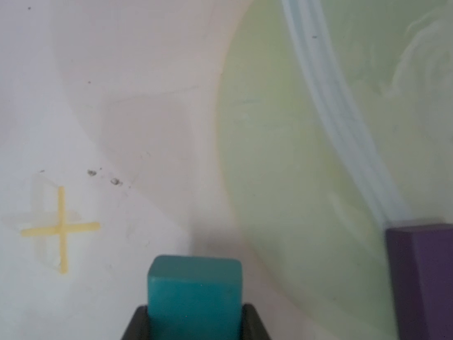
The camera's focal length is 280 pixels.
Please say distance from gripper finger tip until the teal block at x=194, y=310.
14 millimeters

